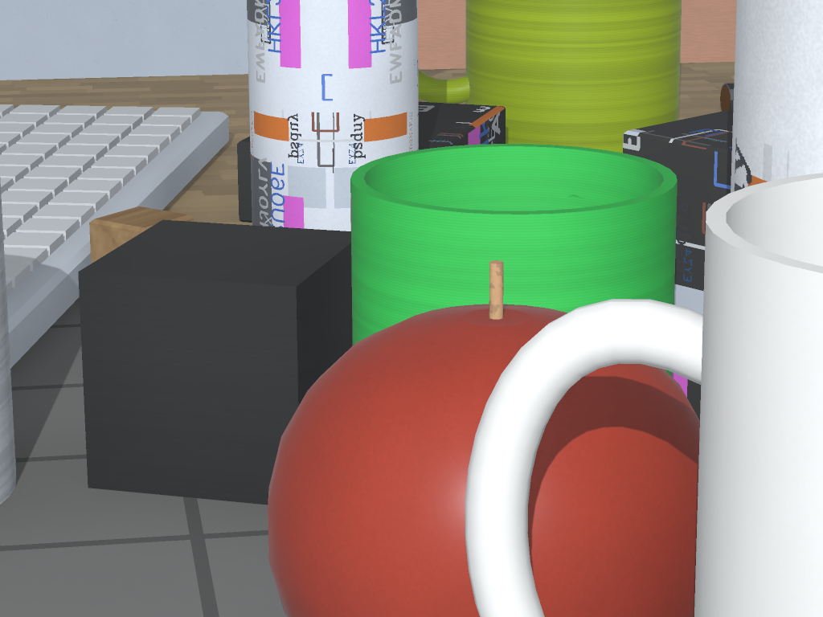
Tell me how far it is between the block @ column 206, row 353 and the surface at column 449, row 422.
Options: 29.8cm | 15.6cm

15.6cm

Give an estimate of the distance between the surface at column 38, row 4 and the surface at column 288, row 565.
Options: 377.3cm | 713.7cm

377.3cm

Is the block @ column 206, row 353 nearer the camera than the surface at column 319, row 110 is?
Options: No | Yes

Yes

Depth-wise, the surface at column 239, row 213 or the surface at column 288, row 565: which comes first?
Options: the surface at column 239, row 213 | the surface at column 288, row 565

the surface at column 288, row 565

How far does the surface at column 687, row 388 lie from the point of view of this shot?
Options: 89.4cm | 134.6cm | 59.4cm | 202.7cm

59.4cm

